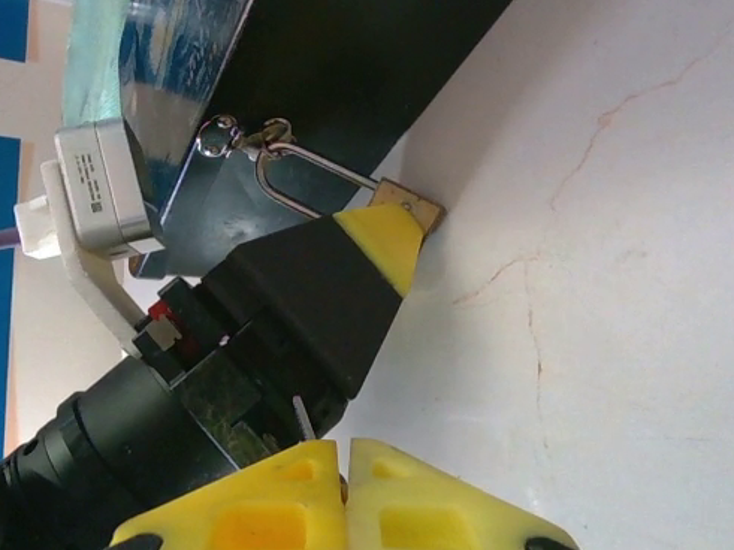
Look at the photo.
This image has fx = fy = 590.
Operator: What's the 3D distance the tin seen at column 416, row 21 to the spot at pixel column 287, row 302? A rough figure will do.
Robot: Around 4 inches
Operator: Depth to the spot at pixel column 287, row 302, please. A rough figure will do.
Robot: Around 7 inches
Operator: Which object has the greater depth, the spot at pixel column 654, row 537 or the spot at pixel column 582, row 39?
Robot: The spot at pixel column 582, row 39
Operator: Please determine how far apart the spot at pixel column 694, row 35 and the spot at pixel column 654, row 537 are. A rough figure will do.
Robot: Around 5 inches
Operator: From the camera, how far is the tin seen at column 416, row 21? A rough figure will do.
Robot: Around 8 inches
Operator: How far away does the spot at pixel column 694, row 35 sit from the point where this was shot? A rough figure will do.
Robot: Around 6 inches
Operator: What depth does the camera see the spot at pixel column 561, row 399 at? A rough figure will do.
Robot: Around 7 inches
